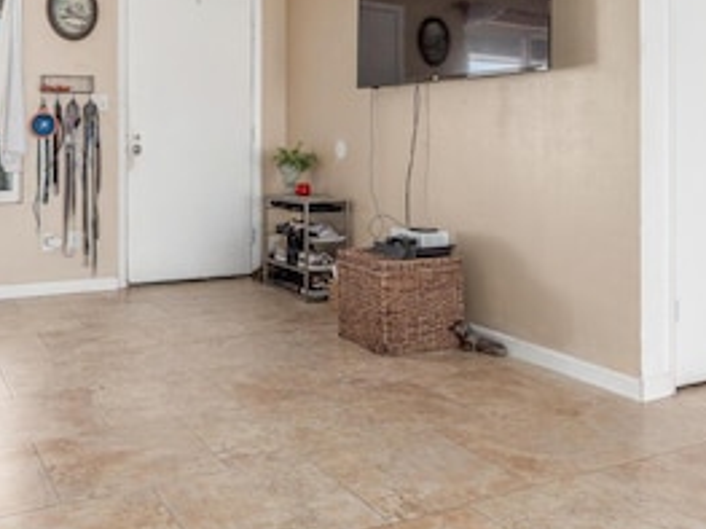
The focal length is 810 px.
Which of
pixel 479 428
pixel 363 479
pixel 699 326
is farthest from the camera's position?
pixel 699 326

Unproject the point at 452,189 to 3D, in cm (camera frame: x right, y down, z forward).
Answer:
(53, -42, 444)

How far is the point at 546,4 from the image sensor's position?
3.43 m

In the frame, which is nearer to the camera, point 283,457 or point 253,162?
point 283,457

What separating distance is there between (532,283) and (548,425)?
37.7 inches

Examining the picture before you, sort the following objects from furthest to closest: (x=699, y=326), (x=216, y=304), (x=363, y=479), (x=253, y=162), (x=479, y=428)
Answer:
(x=253, y=162) → (x=216, y=304) → (x=699, y=326) → (x=479, y=428) → (x=363, y=479)

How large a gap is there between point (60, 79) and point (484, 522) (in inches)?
162

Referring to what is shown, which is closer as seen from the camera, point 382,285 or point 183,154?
point 382,285

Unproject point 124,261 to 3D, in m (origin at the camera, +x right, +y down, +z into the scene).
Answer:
(-1.59, -0.03, 5.58)

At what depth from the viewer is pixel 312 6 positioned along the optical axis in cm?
563

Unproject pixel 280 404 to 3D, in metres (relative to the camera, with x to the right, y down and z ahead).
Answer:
(-0.29, 0.53, 3.28)

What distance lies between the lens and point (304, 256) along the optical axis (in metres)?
5.26

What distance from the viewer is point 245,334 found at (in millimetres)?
4385

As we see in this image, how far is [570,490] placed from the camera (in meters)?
2.58

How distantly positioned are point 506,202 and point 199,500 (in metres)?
2.24

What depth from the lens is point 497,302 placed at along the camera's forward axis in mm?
4158

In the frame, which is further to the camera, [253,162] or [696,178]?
[253,162]

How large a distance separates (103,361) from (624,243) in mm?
2374

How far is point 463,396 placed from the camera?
3.44 meters

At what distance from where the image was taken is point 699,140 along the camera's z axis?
3515 mm

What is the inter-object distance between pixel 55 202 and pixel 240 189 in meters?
1.36

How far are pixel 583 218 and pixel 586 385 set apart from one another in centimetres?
70

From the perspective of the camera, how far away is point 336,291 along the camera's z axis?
446cm
